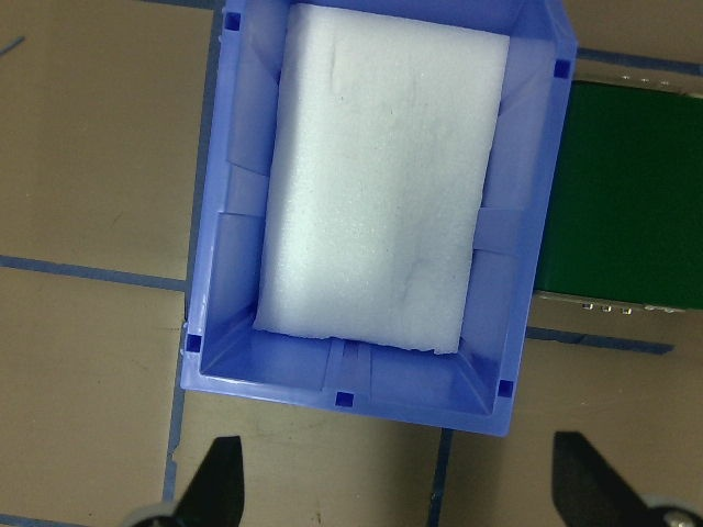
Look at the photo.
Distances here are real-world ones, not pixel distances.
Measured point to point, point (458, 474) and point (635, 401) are 6.6 inches apart.
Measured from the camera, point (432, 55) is 15.5 inches away.
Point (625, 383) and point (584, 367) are 1.5 inches apart.
